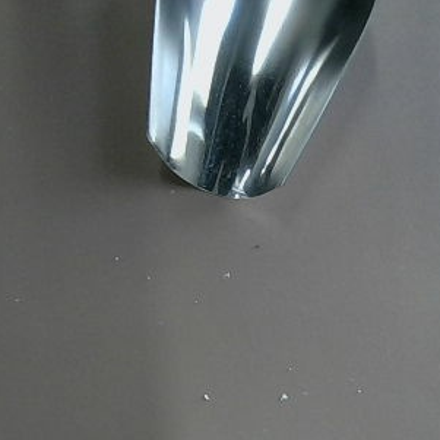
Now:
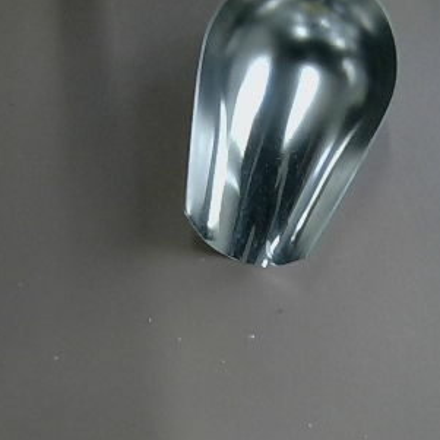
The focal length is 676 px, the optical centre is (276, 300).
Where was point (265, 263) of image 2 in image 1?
[237, 196]
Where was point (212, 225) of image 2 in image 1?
[179, 156]
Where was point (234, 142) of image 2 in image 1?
[200, 61]
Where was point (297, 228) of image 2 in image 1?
[270, 156]
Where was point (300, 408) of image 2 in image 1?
[279, 351]
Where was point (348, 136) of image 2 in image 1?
[326, 51]
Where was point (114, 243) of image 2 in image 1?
[76, 176]
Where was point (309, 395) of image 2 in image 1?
[289, 337]
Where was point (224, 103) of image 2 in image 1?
[188, 16]
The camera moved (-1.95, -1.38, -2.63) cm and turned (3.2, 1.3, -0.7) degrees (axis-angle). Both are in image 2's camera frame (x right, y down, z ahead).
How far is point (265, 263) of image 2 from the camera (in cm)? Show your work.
Same point in image 1: (237, 196)
Lens distortion: small
Without the rotation = (237, 196) rotated by (-3.2, -1.3, 0.7) degrees = (223, 234)
Disparity in x = 223 - 265 = -42 px
Pixels from centre = 223 - 276 = -53 px
Depth = (focal length · move right - pixels from centre · move ahead) / disparity = (676 · (-1.95) - (-53) · (-2.63)) / (-42) = (-1318.2 - 139.39) / (-42) = -1457.59 / (-42) = 34.7 cm
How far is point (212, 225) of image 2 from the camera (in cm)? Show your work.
Same point in image 1: (179, 156)
Lens distortion: small
Without the rotation = (179, 156) rotated by (-3.2, -1.3, 0.7) degrees = (166, 193)
Disparity in x = 166 - 212 = -46 px
Pixels from centre = 166 - 276 = -110 px
Depth = (focal length · move right - pixels from centre · move ahead) / disparity = (676 · (-1.95) - (-110) · (-2.63)) / (-46) = (-1318.2 - 289.3) / (-46) = -1607.5 / (-46) = 34.9 cm
